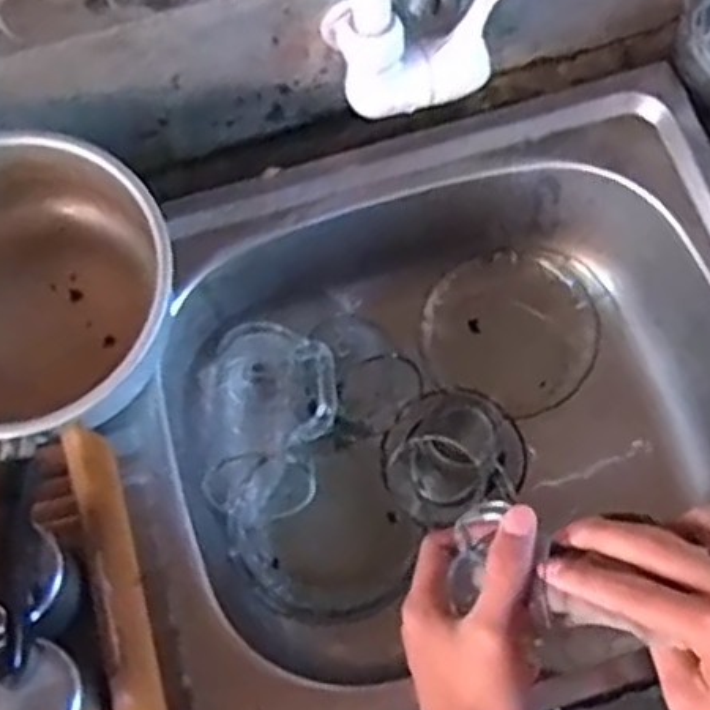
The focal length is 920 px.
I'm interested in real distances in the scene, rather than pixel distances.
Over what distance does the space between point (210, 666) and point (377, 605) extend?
143mm

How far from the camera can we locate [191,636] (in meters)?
0.55

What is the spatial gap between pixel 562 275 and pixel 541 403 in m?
0.10

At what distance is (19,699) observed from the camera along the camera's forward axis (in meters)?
0.46

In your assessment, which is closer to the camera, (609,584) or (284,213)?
(609,584)

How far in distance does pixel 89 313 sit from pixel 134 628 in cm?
23.0

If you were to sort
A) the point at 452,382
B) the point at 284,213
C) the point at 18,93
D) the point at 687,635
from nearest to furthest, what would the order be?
the point at 687,635 → the point at 18,93 → the point at 284,213 → the point at 452,382

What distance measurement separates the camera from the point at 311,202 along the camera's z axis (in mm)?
667

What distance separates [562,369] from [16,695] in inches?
18.43

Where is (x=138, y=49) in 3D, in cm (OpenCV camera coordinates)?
(-13.4, -18.7, 60.1)

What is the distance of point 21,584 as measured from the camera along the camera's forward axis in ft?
1.58

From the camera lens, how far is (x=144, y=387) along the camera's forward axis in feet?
2.04

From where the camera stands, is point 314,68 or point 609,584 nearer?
point 609,584

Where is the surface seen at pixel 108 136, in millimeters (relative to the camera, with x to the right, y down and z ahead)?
(-166, -145, 647)

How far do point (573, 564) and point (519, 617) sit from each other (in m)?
0.04

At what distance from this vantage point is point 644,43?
2.335 ft

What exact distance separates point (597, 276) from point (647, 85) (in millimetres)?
141

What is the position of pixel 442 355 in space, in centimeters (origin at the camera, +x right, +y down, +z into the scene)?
(7.0, 0.1, 73.7)

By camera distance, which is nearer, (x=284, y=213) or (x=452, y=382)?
(x=284, y=213)

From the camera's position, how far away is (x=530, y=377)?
0.74m

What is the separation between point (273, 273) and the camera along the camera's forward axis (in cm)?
72.5

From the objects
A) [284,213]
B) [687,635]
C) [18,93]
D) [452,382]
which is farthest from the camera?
[452,382]

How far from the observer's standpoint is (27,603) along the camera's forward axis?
0.48 m
